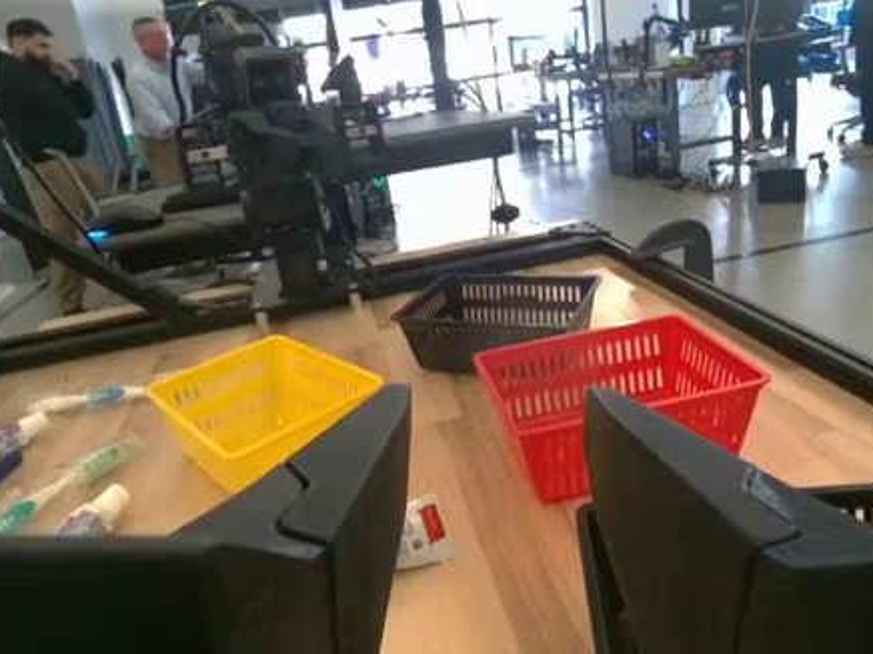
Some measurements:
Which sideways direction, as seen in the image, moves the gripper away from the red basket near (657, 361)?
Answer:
Left.
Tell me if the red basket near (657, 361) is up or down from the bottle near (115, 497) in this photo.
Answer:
Up.
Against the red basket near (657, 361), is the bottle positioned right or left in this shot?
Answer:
Left.
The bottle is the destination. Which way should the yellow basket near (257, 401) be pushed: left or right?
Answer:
Left.
